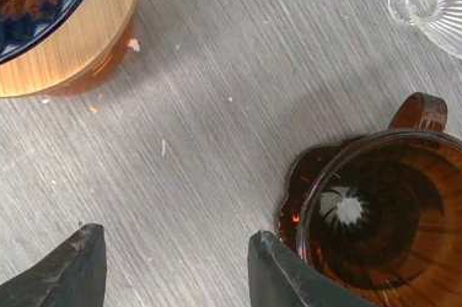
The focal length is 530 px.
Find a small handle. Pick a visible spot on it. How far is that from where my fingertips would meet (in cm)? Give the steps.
Where the fingertips would meet: at (175, 241), depth ~ 14.9 cm
Small handle: at (422, 109), depth ~ 26.3 cm
Forward = object depth - fingertip depth = 26.3 - 14.9 = 11.4 cm
Right of the fingertips ~ 12.0 cm
Down from the fingertips ~ -5.2 cm
Total distance = sqrt(forward**2 + right**2 + down**2) = sqrt(11.4**2 + 12.0**2 + (-5.2)**2) = 17.3 cm
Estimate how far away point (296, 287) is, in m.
0.098
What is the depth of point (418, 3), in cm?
32.5
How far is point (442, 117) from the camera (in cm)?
26.2
